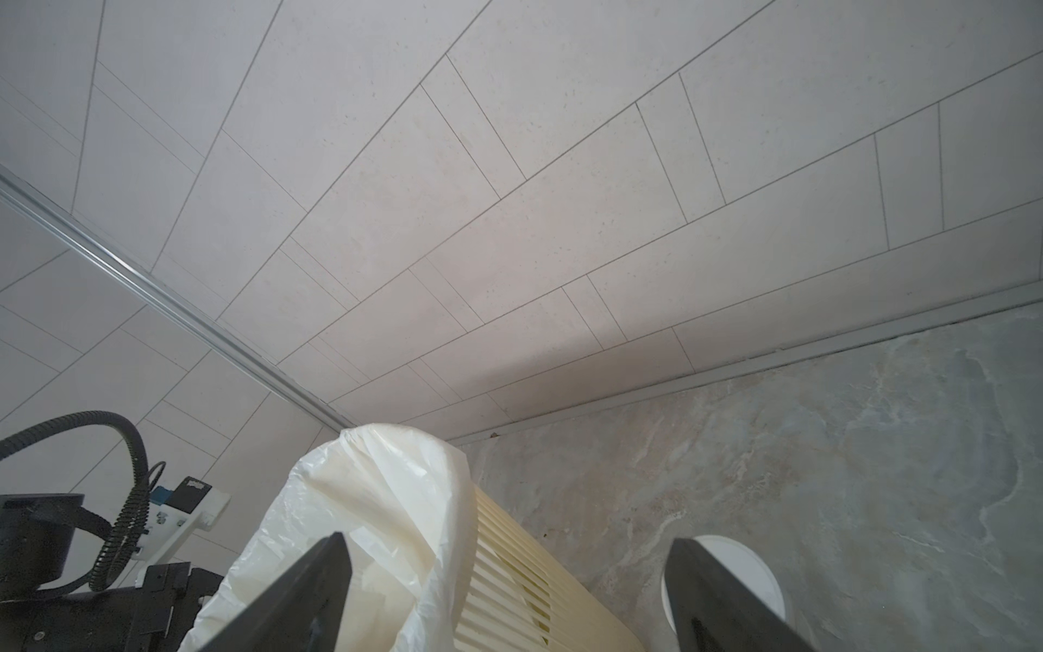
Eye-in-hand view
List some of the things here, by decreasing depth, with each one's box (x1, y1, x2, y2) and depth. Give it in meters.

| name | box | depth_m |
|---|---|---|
| white plastic bag | [179, 424, 476, 652] | 0.305 |
| cream plastic trash bin | [455, 487, 643, 652] | 0.206 |

